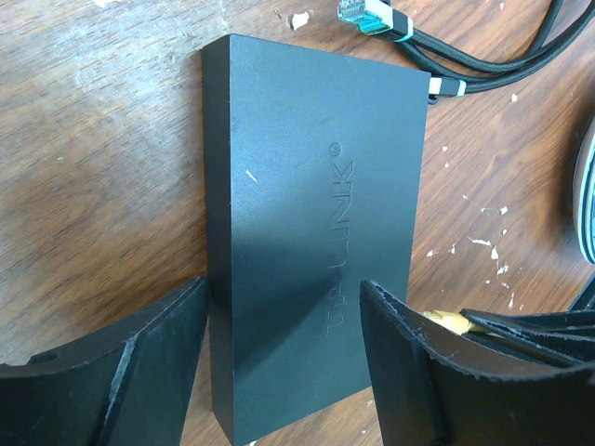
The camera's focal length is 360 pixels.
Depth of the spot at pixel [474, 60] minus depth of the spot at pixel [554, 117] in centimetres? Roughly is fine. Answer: -9 cm.
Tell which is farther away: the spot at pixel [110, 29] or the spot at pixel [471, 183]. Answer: The spot at pixel [471, 183].
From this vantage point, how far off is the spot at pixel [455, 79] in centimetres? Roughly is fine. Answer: 19 cm.
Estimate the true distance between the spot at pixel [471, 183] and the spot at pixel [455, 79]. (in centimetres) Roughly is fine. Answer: 8 cm.
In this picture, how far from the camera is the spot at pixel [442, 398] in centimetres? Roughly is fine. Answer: 7 cm.
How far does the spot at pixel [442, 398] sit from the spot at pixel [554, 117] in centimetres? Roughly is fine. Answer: 32 cm.
